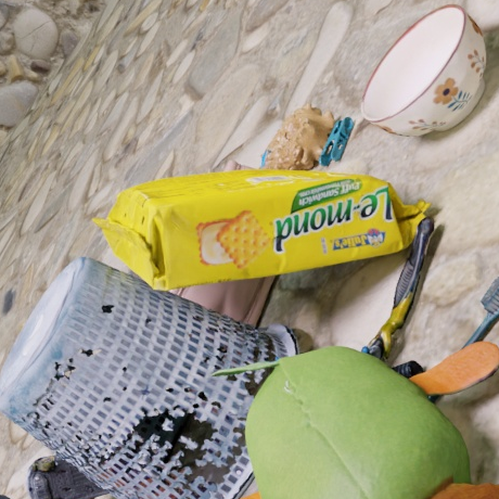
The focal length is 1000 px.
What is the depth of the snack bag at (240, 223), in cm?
82.6
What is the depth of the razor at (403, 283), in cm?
75.4
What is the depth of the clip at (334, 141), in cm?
100.9
